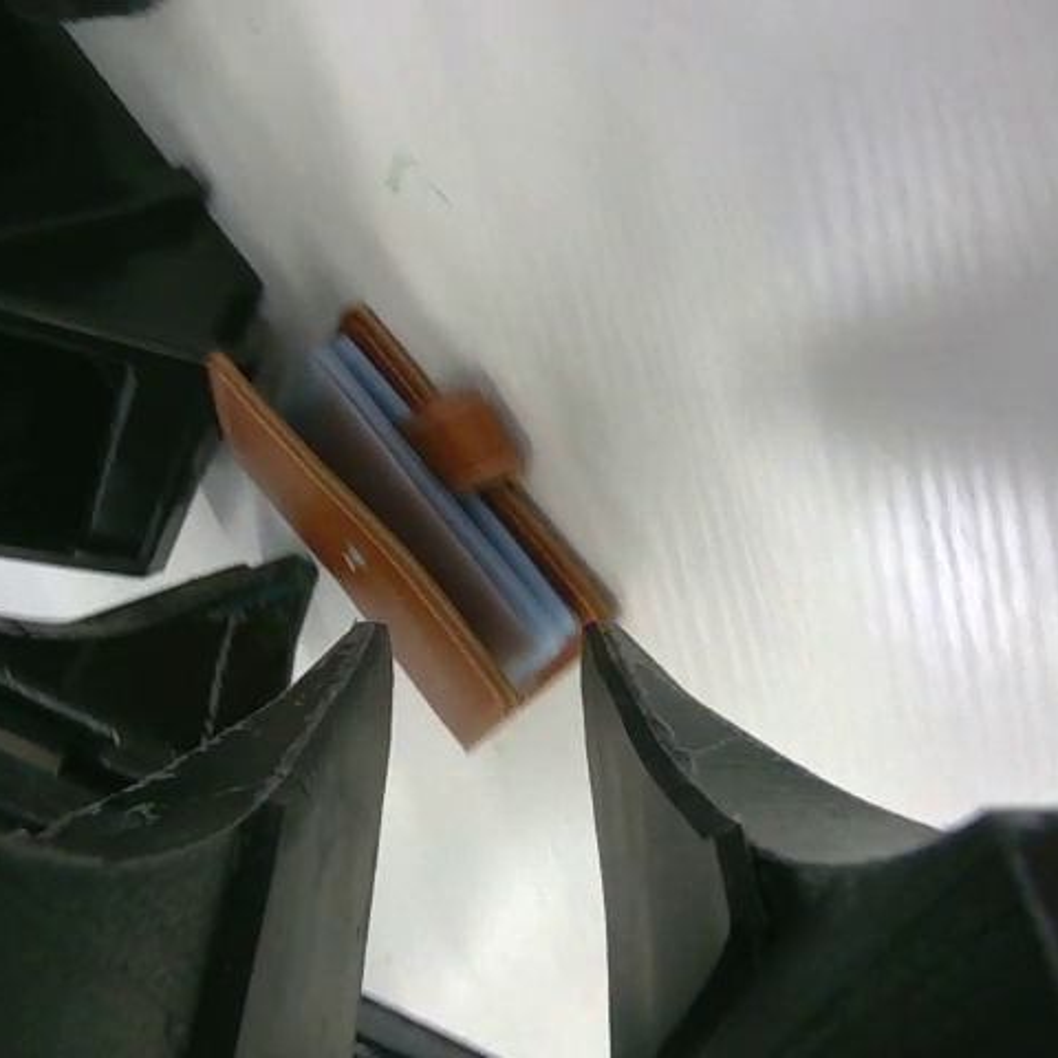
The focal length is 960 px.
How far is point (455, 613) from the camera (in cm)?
20.7
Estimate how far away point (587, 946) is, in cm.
29.0
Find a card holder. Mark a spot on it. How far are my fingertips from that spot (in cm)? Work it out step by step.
Where the fingertips would meet: pixel (483, 640), depth ≈ 15.0 cm
Card holder: pixel (391, 486), depth ≈ 22.5 cm
Ahead = object depth − fingertip depth = 22.5 − 15.0 = 7.5 cm
Right of the fingertips ≈ -2.2 cm
Down from the fingertips ≈ -2.8 cm
Distance = √(ahead² + right² + down²) = √(7.5² + (-2.2)² + (-2.8)²) = 8.3 cm
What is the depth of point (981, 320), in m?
0.15
